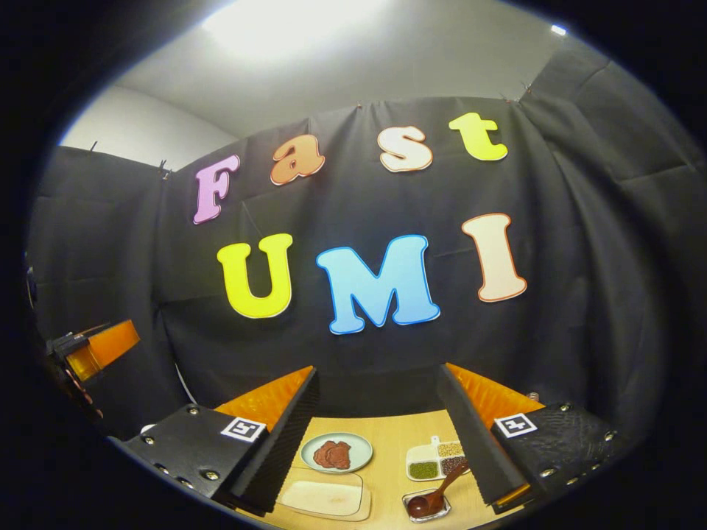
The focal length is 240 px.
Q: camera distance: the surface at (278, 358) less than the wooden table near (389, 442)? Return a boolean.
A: false
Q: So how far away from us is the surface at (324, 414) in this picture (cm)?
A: 70.0 centimetres
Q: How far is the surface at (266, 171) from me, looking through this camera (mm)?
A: 844 millimetres
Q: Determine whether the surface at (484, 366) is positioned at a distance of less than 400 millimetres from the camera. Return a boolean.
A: false
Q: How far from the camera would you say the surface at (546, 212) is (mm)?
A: 586 millimetres
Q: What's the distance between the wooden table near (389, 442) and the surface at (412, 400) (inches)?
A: 8.0 inches
